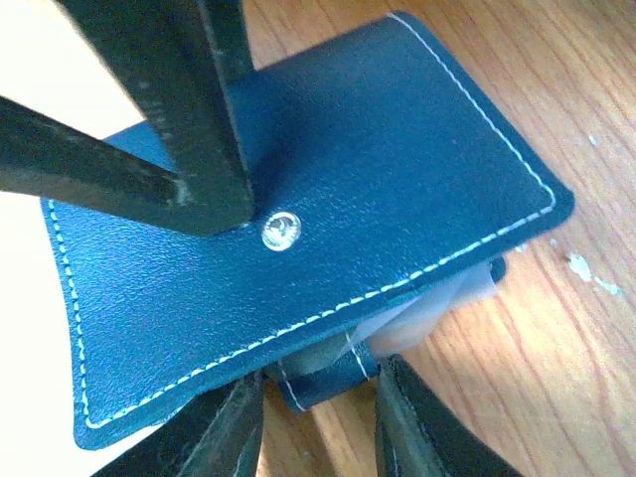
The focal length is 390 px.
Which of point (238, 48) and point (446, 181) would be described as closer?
point (446, 181)

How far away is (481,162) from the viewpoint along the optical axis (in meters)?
0.078

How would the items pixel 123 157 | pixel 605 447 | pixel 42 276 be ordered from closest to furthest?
pixel 123 157 < pixel 605 447 < pixel 42 276

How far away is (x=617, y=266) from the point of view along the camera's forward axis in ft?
0.332

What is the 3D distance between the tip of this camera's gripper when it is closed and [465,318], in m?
0.039

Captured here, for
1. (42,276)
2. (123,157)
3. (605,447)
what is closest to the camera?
(123,157)

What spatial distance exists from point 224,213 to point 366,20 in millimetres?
88

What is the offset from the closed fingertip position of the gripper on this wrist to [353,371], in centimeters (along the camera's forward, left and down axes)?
(-0.9, -0.6, -0.3)

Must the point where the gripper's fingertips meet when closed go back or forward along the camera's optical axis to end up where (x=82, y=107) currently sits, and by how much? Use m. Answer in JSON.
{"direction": "forward", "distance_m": 0.030}

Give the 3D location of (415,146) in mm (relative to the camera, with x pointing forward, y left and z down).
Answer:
(83, -21, -19)

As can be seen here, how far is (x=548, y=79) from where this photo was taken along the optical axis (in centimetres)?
11.6

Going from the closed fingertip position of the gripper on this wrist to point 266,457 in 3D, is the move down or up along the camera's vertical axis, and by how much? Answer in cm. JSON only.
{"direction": "down", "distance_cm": 2.2}

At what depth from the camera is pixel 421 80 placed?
89 mm

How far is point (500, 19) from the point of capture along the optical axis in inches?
4.81

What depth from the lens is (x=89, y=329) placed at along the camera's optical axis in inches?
3.06

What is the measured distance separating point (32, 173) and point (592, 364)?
124 millimetres

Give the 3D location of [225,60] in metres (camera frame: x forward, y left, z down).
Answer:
(0.100, 0.024, -0.046)

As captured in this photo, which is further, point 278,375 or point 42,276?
point 42,276

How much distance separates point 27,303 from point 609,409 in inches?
6.17

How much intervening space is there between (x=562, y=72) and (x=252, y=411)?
0.129m

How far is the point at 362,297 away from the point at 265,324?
18 millimetres

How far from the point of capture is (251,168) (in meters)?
0.089

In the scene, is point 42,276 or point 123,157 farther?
point 42,276

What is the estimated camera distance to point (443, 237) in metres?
0.071

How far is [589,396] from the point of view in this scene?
94 mm

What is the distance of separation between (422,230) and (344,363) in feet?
0.114

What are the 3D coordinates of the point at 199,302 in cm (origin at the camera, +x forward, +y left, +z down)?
(7.6, 2.3, 1.3)
